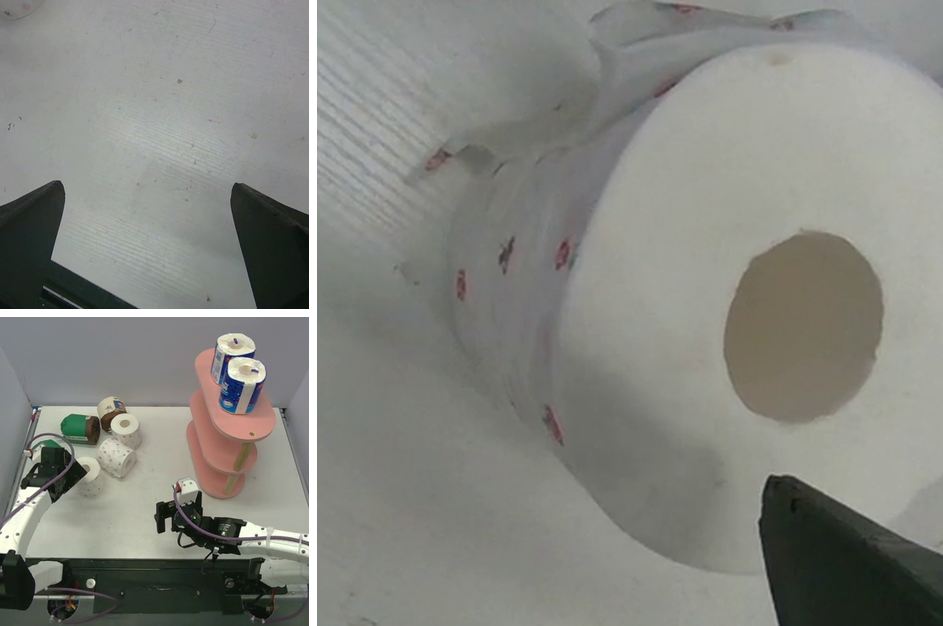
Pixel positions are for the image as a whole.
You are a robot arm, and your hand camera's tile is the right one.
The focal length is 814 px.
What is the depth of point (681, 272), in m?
0.153
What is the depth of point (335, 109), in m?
0.234
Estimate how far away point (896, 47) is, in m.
0.282
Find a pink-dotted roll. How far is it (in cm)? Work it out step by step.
Location: (732, 311)
Opposite edges: (555, 452), (935, 84)
Size in pixels = √((935 - 555)² + (452 - 84)²) = 529 px
Actual size ≈ 10.5 cm
Distance = focal length · actual size / size in pixels = 814 · 10.5 / 529 = 16.2 cm
